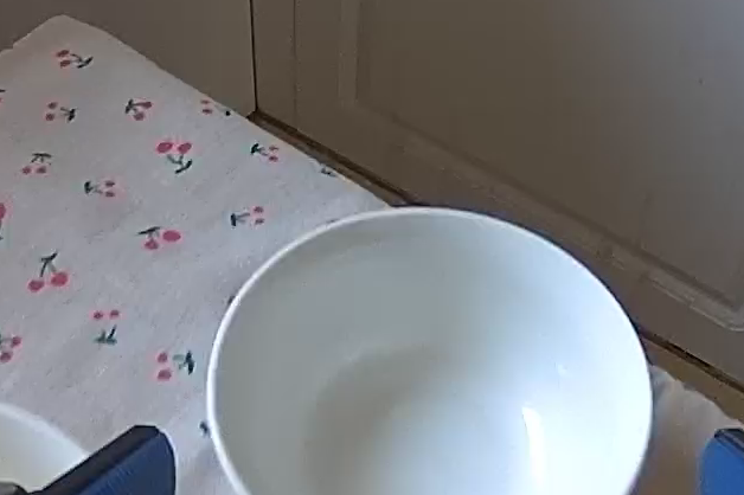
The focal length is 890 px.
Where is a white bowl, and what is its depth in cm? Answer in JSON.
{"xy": [425, 393], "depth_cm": 26.7}
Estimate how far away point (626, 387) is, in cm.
21.5
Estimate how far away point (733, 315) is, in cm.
76.5
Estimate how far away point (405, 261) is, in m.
0.248
